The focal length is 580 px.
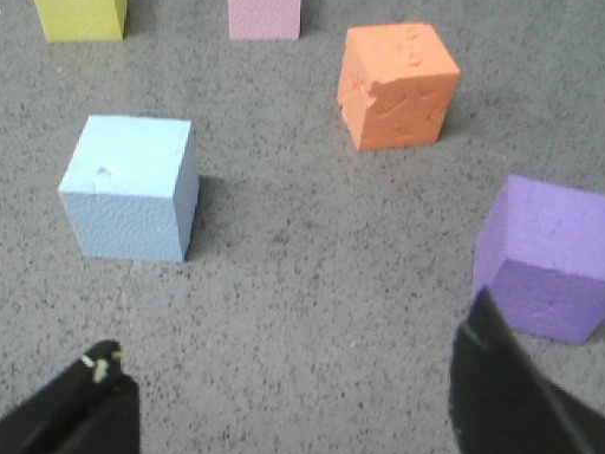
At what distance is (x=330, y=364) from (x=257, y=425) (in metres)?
0.049

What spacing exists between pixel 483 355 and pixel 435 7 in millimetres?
507

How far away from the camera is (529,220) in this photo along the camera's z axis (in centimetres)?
30.2

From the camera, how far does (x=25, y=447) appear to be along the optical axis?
0.247ft

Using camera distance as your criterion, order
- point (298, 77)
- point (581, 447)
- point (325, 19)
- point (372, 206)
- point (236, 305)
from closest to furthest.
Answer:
point (581, 447) → point (236, 305) → point (372, 206) → point (298, 77) → point (325, 19)

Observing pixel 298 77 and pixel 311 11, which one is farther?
pixel 311 11

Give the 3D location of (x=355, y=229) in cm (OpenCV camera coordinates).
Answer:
(3.3, 0.2, 36.8)

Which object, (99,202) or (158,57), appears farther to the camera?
(158,57)

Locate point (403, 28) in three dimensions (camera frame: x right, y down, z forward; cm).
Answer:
(7.0, -13.7, 40.5)

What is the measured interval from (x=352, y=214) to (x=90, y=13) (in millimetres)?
274

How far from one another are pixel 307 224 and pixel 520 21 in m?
0.316

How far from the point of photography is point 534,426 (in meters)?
0.084

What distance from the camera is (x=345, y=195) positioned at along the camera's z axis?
386mm

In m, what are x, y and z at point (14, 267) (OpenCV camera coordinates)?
(-0.168, 0.024, 0.335)

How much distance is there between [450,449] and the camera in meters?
0.284

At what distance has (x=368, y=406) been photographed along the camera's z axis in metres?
0.295

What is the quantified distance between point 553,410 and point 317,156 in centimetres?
33.4

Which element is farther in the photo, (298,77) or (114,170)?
(298,77)

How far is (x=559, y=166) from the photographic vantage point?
16.39 inches

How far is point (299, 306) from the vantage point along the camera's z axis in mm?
330

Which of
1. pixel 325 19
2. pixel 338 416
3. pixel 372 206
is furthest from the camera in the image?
pixel 325 19

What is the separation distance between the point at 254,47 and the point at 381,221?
20.8 cm

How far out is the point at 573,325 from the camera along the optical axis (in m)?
0.311
